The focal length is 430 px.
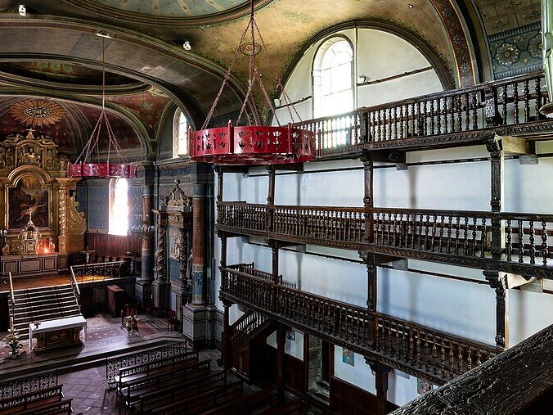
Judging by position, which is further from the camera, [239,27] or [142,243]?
[142,243]

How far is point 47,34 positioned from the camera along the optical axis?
9.28m

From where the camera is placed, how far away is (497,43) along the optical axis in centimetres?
737

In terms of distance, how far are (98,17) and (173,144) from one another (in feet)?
26.6

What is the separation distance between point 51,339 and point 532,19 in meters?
15.6

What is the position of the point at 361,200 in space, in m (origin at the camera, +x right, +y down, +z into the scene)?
(2.07, -0.18, 10.80)

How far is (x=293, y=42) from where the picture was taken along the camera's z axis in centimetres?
1110

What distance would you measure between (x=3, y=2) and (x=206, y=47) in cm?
450

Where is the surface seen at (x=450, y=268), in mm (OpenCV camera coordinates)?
(3468, 1220, 9003)

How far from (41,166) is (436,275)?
1853 cm

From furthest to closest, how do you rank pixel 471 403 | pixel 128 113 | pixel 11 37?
pixel 128 113
pixel 11 37
pixel 471 403

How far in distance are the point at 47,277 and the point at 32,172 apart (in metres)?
5.00

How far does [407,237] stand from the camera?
8.33 meters

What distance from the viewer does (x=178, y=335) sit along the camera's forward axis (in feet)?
51.8

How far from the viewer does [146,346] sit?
1486cm

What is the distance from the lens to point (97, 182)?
2114cm

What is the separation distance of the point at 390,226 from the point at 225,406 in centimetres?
549

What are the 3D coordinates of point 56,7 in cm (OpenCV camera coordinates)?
(-461, -416, 854)

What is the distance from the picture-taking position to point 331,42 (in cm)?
1103

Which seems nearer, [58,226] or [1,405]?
[1,405]

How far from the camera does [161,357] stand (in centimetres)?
1424

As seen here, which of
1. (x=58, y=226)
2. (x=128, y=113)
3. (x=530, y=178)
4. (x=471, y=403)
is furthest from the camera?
(x=58, y=226)

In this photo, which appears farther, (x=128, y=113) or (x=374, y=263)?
(x=128, y=113)
